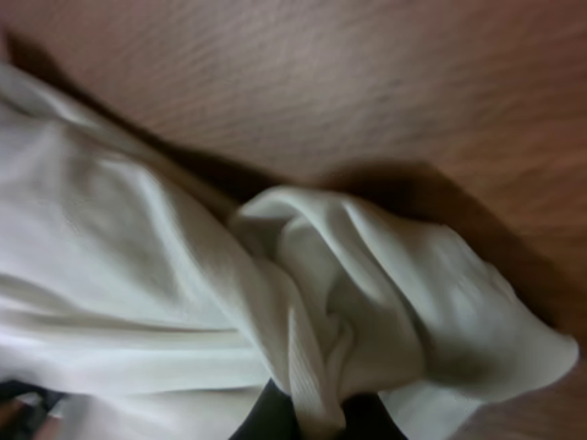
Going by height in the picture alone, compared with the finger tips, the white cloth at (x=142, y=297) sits higher.
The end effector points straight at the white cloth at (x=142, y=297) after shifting 5 cm to the left and 0 cm up.
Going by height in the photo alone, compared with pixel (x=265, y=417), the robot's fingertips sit higher.
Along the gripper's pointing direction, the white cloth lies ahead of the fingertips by 2 cm.
